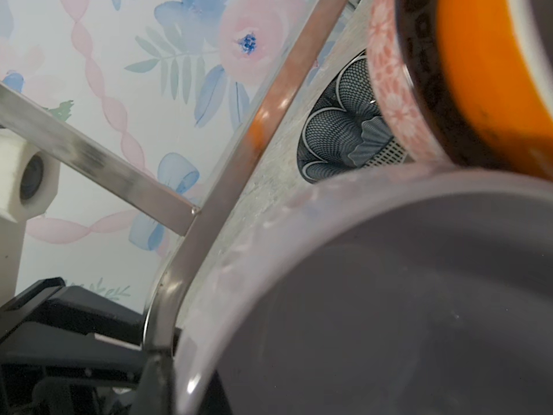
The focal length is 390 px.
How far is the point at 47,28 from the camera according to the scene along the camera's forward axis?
0.44 metres

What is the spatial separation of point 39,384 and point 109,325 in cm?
3.2

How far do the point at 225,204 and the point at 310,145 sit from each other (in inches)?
7.02

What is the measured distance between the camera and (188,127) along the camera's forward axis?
54.9cm

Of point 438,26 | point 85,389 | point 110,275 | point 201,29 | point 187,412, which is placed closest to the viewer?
point 187,412

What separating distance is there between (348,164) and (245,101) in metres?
0.29

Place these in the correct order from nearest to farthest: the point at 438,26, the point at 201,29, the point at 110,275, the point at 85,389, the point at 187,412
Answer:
the point at 187,412 < the point at 438,26 < the point at 85,389 < the point at 201,29 < the point at 110,275

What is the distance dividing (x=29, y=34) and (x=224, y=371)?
1.662 feet

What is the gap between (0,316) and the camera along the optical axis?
0.15m

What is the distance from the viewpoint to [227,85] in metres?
0.56

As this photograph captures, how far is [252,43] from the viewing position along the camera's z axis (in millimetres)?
556

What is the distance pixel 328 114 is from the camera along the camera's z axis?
0.34 metres

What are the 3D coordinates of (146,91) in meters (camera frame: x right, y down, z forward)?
(-0.183, -0.152, 0.512)

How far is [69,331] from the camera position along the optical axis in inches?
6.18

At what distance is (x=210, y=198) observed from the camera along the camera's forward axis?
6.19 inches

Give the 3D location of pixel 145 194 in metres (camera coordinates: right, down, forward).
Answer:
(-0.051, -0.005, 0.144)

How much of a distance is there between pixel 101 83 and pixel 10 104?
0.41 meters

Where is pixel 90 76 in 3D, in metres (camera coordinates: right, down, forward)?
(-0.252, -0.165, 0.475)

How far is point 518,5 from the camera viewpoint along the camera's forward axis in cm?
8.3

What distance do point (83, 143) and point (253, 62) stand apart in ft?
1.54

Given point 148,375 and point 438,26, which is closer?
point 148,375

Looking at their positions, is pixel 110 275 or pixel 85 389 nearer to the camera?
pixel 85 389
